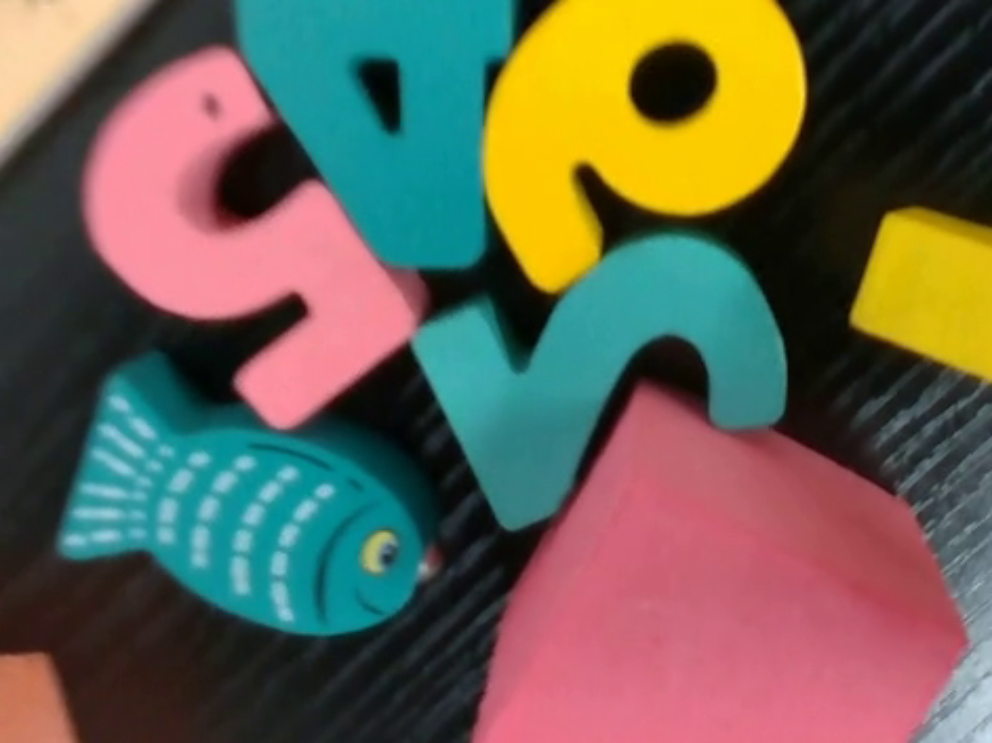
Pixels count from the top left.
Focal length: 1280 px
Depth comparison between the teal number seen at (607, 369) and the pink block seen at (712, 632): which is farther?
the teal number
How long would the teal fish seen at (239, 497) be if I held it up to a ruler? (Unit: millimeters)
39 millimeters
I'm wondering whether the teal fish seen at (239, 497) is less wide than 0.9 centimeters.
nope
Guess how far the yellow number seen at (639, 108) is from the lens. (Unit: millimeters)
141 millimeters
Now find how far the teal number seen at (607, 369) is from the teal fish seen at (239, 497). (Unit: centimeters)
4.2 centimeters
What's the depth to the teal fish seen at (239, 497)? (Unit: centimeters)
14.0 centimeters
